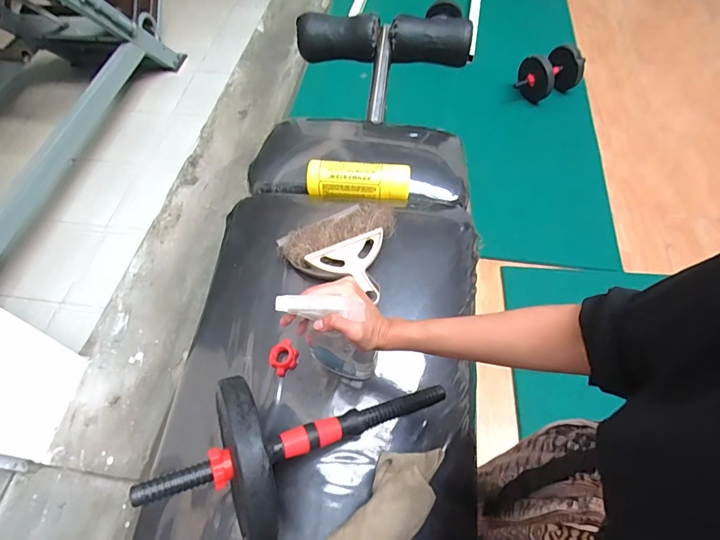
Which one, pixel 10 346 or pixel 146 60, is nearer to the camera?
pixel 10 346

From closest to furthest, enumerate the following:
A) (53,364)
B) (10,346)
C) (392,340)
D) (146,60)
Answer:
(392,340), (10,346), (53,364), (146,60)

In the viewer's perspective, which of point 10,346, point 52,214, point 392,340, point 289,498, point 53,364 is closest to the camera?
point 392,340

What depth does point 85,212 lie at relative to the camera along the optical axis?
6.278 ft

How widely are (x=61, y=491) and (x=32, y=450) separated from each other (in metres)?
0.132

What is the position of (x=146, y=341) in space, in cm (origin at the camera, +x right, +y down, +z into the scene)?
(-64.8, 21.8, 129.5)

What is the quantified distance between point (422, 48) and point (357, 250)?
0.827m

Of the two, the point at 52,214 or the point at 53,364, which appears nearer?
the point at 53,364

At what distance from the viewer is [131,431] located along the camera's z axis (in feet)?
3.758

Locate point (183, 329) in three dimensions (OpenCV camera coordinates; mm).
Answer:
(-546, 184, 1317)

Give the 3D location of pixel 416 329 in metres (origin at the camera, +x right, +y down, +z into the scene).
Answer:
(0.061, 0.064, 0.459)

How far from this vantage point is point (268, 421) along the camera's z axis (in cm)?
61.6

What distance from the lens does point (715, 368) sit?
0.226m

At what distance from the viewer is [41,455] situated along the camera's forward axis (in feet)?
3.601

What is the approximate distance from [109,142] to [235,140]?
2.771 ft

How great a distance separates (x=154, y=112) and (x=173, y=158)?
34.1cm

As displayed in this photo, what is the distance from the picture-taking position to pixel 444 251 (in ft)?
2.398

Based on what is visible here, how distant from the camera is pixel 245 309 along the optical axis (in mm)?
649

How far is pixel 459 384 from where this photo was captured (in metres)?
0.632

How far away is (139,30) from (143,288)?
149.7 cm

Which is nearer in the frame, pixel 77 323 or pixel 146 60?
pixel 77 323

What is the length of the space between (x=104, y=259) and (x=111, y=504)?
1.063m

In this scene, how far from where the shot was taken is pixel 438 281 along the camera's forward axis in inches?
27.65
